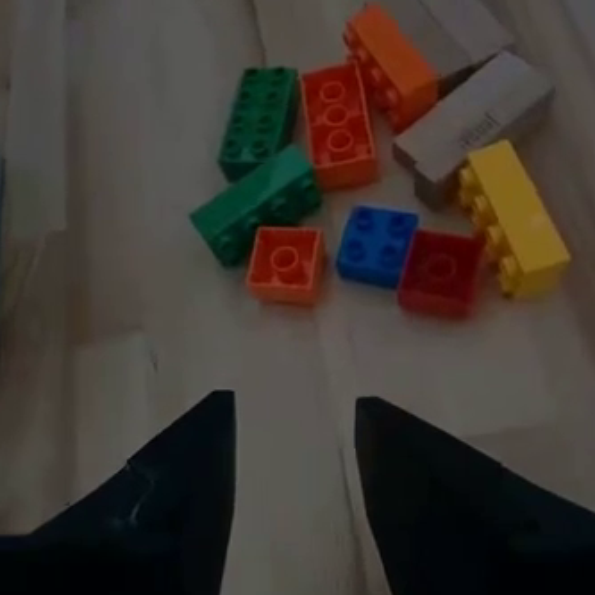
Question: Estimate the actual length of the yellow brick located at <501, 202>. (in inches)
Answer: 2.7

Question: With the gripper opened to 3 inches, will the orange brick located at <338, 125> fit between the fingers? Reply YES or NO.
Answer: YES

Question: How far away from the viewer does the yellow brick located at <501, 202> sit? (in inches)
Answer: 9.8

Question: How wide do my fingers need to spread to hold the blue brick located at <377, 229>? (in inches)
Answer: 1.2

